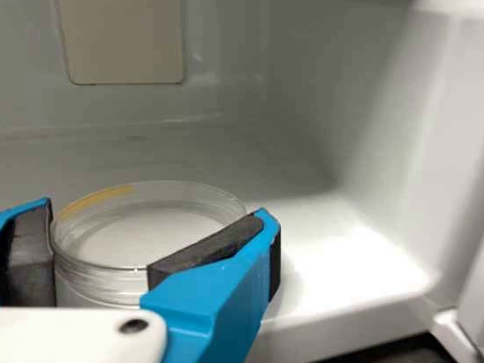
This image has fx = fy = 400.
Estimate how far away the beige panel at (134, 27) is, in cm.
35.8
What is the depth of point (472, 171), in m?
0.198
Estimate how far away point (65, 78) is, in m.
0.372
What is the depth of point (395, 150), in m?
0.248
